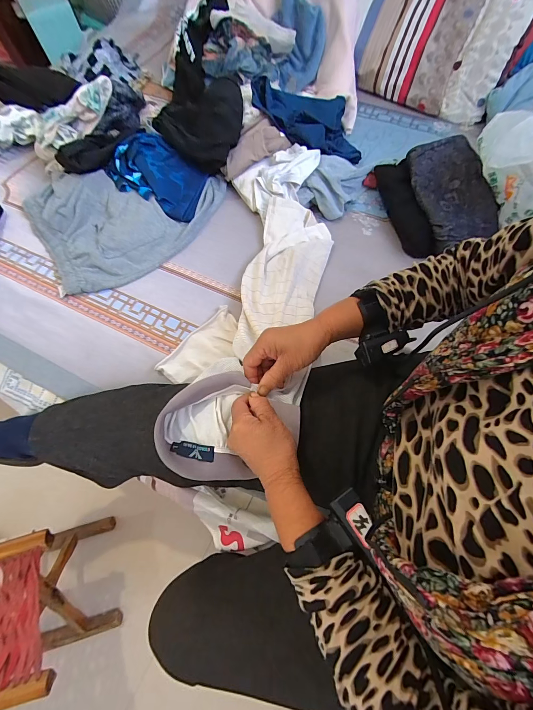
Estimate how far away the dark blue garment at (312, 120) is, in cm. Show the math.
Opposite edges: (251, 81), (359, 162)
Actual size ~ 34.1 cm
Size in the image = sqrt((359 - 251)**2 + (162 - 81)**2) = 135 px
Focal length ~ 310 px
Distance from the camera = focal length * actual size / size in the image = 310 * 34.1 / 135 = 78.3 cm
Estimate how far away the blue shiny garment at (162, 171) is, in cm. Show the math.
Opposite edges: (115, 150), (200, 197)
Actual size ~ 23.4 cm
Size in the image = sqrt((200 - 115)**2 + (197 - 150)**2) = 97 px
Distance from the camera = focal length * actual size / size in the image = 310 * 23.4 / 97 = 74.8 cm
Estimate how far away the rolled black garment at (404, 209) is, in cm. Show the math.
Opposite edges: (387, 164), (424, 258)
Actual size ~ 23.0 cm
Size in the image = sqrt((424 - 387)**2 + (258 - 164)**2) = 101 px
Distance from the camera = focal length * actual size / size in the image = 310 * 23.0 / 101 = 70.6 cm
